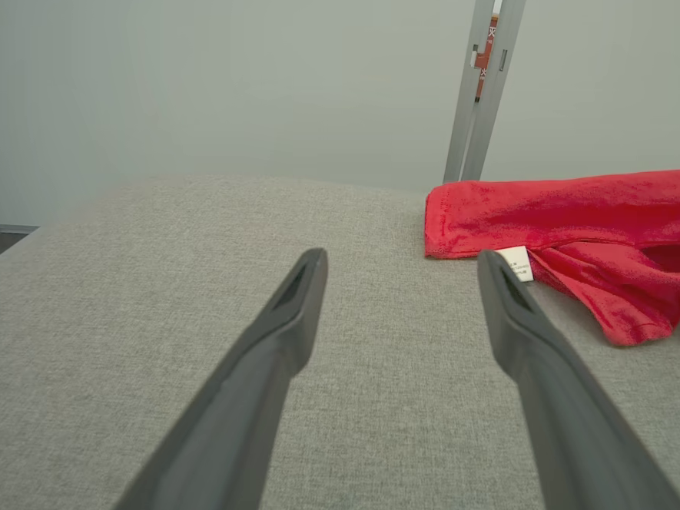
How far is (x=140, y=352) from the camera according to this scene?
239 millimetres

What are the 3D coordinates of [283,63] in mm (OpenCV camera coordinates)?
(-99, -336, 660)

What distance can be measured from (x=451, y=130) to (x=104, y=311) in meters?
0.63

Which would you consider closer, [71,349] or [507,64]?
[71,349]

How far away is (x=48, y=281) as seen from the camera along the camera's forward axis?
296 mm

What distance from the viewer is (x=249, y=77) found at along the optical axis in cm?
68.0

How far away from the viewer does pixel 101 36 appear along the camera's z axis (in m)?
0.66

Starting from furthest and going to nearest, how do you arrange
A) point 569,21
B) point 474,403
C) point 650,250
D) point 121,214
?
point 569,21 → point 121,214 → point 650,250 → point 474,403

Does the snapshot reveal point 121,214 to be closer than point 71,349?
No

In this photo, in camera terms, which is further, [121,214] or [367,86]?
[367,86]

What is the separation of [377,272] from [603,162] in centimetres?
67.4

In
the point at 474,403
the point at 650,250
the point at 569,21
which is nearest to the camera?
the point at 474,403

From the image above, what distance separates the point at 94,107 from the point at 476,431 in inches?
33.16

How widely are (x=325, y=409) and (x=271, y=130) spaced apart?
62.7 centimetres

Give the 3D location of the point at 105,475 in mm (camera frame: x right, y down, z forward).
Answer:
(-107, 101, 185)

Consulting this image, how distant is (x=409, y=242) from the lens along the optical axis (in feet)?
1.08

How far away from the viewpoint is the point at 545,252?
28.2 cm

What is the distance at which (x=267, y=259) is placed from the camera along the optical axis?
0.31 m

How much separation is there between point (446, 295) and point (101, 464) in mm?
218

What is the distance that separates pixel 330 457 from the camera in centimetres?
18.7

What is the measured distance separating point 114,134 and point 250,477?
85.7 cm

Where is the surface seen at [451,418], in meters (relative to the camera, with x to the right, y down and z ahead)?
(0.060, 0.088, 0.199)

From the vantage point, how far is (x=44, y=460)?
19.0 centimetres
